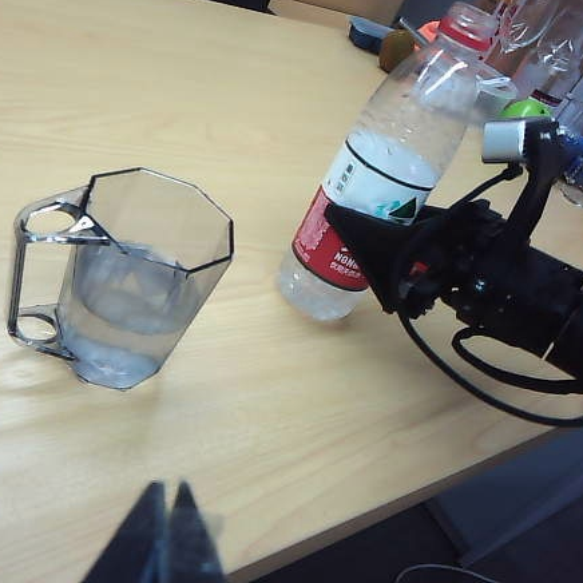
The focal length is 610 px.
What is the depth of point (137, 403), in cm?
34.2
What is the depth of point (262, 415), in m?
0.37
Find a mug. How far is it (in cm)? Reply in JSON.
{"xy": [150, 241], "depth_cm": 34.4}
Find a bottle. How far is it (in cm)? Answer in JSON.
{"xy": [401, 142], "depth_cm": 38.2}
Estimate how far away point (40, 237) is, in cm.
27.0
